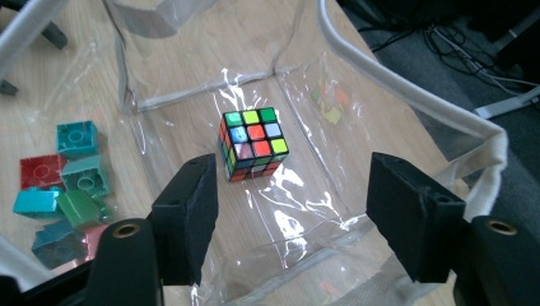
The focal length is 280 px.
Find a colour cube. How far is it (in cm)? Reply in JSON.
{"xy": [252, 139], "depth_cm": 27.1}
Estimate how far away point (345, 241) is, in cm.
30.4
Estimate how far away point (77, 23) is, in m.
0.36
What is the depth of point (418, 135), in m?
0.40
